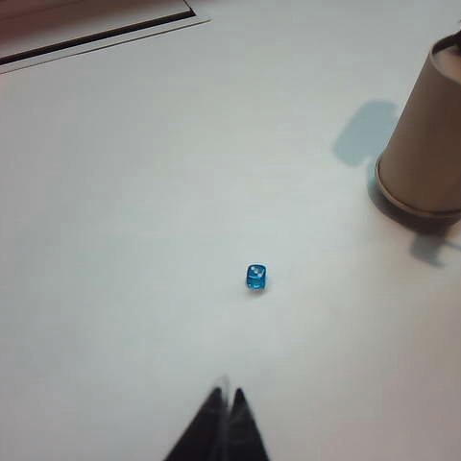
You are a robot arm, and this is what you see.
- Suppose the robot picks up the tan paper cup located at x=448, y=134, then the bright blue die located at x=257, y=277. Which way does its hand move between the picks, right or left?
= left
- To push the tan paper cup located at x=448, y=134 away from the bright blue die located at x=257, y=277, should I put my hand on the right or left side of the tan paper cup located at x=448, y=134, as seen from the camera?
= left
